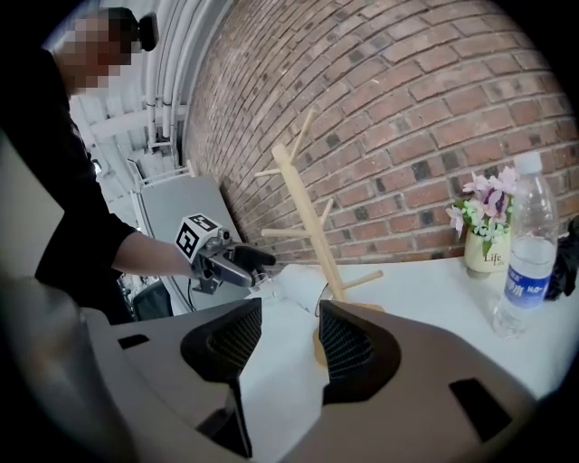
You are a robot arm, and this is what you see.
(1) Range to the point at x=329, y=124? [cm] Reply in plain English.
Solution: The camera sees the point at x=329, y=124 at a depth of 33.2 cm.
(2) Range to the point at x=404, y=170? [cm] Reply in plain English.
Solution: The camera sees the point at x=404, y=170 at a depth of 26.1 cm.
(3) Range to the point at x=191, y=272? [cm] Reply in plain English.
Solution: The camera sees the point at x=191, y=272 at a depth of 24.4 cm.
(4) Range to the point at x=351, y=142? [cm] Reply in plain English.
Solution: The camera sees the point at x=351, y=142 at a depth of 32.0 cm.
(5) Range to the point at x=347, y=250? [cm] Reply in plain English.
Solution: The camera sees the point at x=347, y=250 at a depth of 46.9 cm.
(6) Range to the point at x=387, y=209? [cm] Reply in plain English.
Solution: The camera sees the point at x=387, y=209 at a depth of 32.7 cm.
